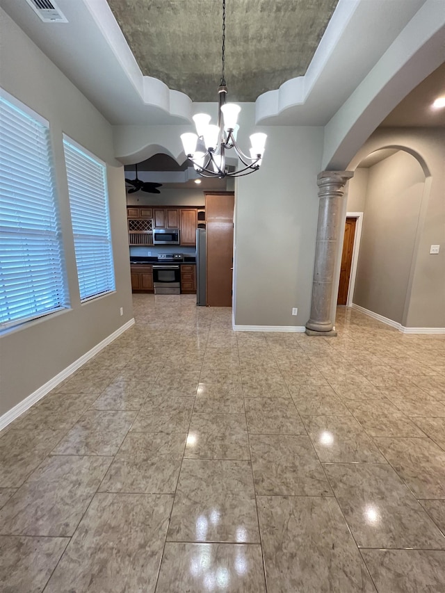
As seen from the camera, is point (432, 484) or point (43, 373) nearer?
point (432, 484)

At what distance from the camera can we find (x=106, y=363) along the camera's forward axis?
2561mm

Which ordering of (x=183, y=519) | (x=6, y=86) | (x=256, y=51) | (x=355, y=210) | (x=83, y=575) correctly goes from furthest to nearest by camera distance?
(x=355, y=210), (x=256, y=51), (x=6, y=86), (x=183, y=519), (x=83, y=575)

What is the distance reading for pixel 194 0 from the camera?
1.76 m

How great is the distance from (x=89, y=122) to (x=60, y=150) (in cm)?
72

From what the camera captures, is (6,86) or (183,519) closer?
(183,519)

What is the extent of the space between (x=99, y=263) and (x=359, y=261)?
5000 millimetres

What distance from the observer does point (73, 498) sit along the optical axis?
1.18m

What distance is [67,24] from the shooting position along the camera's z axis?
167 centimetres

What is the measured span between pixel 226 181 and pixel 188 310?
3.19 metres

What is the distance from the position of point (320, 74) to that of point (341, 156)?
38.7 inches

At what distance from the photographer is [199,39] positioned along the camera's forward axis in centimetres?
208

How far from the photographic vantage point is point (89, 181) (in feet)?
8.87

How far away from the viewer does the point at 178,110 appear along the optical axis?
2777 millimetres

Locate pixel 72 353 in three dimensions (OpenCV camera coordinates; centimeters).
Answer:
(-156, 59, 238)

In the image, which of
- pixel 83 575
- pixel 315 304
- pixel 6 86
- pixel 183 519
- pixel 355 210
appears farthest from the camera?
pixel 355 210

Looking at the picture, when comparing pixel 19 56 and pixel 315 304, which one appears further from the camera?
pixel 315 304

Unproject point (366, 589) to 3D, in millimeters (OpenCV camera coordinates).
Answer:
(546, 1114, 870)

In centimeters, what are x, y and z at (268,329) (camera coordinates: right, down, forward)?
(72, 52, 360)

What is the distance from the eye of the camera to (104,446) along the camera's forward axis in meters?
1.50

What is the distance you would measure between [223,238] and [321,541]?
4508mm

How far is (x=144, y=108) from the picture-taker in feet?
8.63

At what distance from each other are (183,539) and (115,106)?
3.79 m
